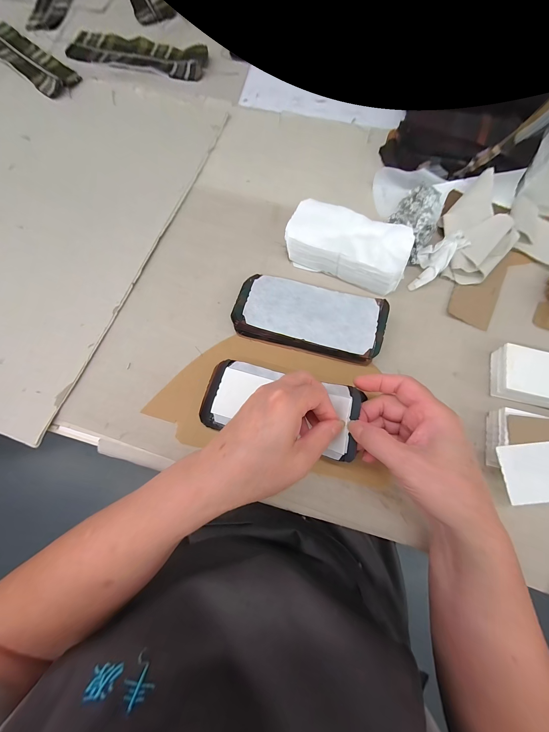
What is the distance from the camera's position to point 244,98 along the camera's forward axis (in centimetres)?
43.8

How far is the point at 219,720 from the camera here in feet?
0.473

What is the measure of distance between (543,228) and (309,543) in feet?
1.685

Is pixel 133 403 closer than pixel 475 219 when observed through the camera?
Yes

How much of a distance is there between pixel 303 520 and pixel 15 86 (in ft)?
2.785

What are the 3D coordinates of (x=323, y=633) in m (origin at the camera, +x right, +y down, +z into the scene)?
(0.036, 0.196, 0.192)

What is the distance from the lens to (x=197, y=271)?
13.70 inches

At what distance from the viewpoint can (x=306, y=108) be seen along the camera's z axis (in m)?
0.427

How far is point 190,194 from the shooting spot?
380mm

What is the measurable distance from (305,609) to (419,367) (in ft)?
0.854

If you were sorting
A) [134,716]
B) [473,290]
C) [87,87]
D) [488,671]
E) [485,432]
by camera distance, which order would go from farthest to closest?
[87,87]
[473,290]
[485,432]
[488,671]
[134,716]

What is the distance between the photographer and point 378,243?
311 mm

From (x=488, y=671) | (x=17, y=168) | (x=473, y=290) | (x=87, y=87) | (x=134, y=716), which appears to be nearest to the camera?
(x=134, y=716)

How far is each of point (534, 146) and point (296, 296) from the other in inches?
14.89

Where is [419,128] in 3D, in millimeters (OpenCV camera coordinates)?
(190, -312, 344)

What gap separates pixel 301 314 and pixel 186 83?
1.578ft

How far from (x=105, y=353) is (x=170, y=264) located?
14.1cm

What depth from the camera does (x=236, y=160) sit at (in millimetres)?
402

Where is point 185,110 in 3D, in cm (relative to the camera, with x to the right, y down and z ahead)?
(-14.5, -41.7, 42.7)

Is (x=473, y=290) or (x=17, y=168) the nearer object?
(x=473, y=290)

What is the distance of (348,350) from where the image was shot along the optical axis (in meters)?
0.289

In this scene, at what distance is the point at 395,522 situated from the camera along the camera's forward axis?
0.258 metres

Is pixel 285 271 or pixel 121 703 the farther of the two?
pixel 285 271
